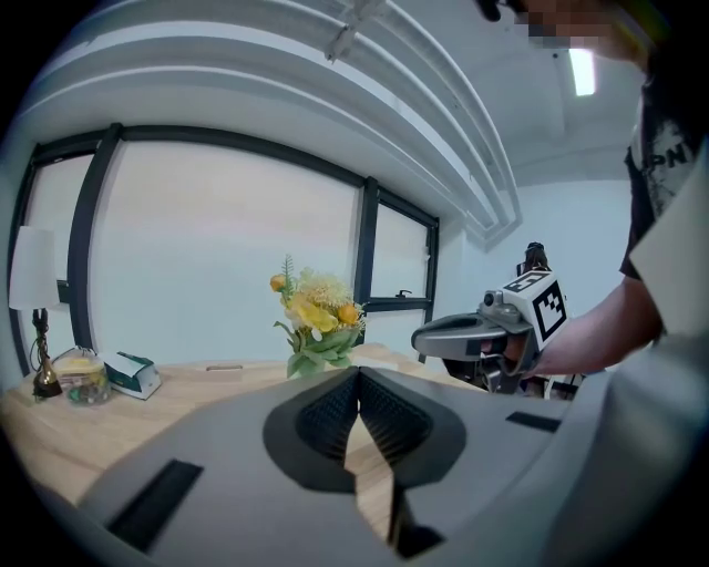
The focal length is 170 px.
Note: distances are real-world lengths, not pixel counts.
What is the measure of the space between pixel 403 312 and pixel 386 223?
0.748 m

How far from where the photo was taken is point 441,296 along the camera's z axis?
4.837 ft

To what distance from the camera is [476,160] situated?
85.3 cm

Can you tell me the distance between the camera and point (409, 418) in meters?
0.061

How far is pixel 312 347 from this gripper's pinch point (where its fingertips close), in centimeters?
10.8

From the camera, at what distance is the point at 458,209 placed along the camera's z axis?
4.132 ft

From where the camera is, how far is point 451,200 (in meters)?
1.170

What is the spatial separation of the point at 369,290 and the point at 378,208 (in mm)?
585

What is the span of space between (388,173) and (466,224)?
0.959m

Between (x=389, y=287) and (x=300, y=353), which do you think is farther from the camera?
(x=389, y=287)

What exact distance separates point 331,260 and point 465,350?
90.0cm

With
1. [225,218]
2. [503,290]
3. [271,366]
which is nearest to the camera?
[503,290]

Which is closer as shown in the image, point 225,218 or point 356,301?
point 225,218

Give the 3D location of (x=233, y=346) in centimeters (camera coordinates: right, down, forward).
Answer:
(-61.6, 31.1, 70.2)

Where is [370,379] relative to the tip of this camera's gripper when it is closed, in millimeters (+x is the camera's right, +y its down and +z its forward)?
(1, 3, -19)

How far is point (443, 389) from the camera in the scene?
0.238 feet

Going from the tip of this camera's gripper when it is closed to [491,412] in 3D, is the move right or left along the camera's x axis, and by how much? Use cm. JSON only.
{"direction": "right", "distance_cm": 4.6}

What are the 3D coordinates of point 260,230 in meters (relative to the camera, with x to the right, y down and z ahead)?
(-0.474, -0.266, 0.748)

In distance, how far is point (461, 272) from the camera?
1.337 metres

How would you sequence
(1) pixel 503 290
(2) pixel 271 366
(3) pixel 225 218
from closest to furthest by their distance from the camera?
(1) pixel 503 290
(2) pixel 271 366
(3) pixel 225 218

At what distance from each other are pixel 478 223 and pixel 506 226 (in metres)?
0.445

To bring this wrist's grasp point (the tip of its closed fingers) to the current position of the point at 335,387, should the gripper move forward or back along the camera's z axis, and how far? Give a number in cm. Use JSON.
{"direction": "back", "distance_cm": 3.0}

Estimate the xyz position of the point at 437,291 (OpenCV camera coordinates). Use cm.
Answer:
(77.5, 7.3, 151.0)

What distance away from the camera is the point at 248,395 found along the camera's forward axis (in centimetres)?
6.4

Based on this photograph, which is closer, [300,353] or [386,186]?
[300,353]

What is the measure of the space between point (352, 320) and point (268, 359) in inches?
32.67

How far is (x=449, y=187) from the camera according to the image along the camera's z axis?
119.0 cm
